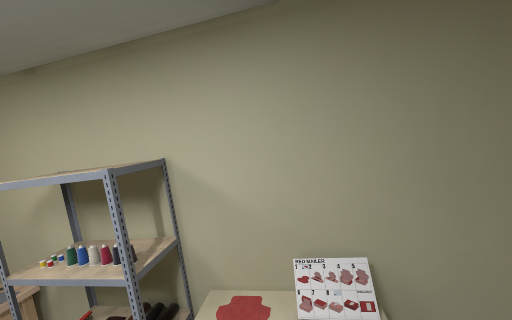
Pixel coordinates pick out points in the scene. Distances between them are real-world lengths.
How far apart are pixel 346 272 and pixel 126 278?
46.48 inches

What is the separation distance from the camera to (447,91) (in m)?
1.076

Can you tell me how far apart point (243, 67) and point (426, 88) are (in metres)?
1.011

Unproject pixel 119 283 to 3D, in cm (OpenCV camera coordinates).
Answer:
(-70.2, 63.5, 105.8)

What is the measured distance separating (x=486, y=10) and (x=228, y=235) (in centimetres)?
186.0

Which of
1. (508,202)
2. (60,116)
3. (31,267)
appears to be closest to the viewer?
(508,202)

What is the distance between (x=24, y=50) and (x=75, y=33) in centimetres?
42.6

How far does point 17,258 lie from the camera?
1826mm

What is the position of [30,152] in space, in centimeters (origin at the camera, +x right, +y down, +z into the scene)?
(-180.4, -6.0, 164.6)

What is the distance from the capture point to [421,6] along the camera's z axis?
3.446 feet

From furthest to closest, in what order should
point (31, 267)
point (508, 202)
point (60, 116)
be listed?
point (60, 116), point (31, 267), point (508, 202)

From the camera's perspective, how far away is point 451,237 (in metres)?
1.160

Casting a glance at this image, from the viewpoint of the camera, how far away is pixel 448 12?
103.3 centimetres

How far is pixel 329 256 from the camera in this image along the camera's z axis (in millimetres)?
1303

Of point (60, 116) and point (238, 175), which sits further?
point (60, 116)

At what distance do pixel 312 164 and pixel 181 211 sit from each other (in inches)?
37.73

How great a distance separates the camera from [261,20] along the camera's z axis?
47.26 inches

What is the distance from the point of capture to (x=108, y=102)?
1.457m

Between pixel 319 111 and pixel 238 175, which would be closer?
pixel 319 111

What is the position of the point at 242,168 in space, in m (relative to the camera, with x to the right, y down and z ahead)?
(-0.088, 0.055, 1.336)

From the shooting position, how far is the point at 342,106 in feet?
3.866

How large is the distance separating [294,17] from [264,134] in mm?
680
